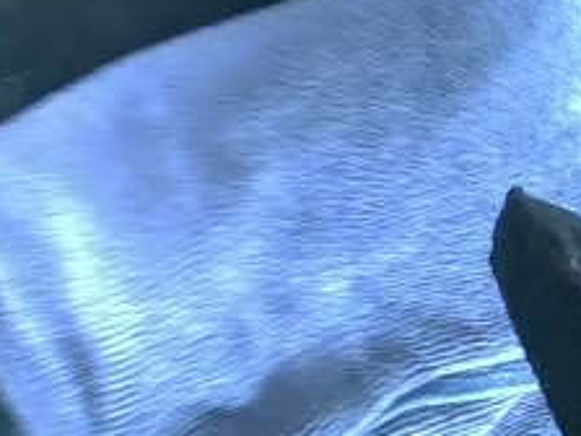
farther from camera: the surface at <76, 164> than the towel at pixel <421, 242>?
no
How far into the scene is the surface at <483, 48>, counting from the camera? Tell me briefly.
Approximately 6.1 inches.
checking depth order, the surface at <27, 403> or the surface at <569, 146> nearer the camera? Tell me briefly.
the surface at <27, 403>
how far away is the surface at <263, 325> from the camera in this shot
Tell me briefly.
5.7 inches from the camera.
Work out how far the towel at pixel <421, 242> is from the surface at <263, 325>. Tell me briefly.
1.3 inches or so.
